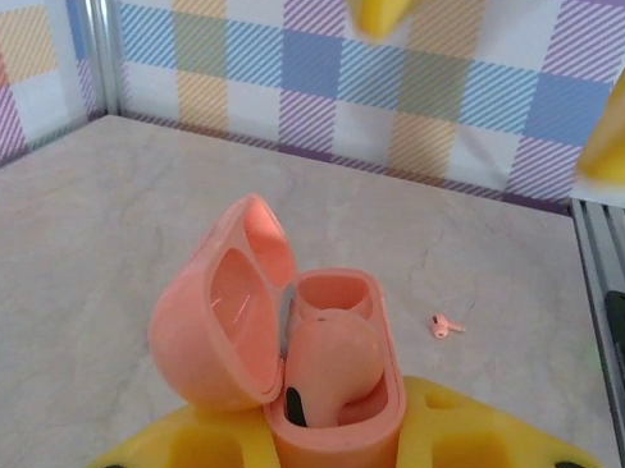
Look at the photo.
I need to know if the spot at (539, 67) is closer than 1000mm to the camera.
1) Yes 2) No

1

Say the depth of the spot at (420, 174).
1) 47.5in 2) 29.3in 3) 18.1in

2

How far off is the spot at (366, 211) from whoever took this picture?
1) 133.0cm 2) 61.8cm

2

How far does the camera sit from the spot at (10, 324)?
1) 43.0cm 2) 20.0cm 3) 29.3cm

1

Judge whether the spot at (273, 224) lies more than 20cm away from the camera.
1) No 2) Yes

1

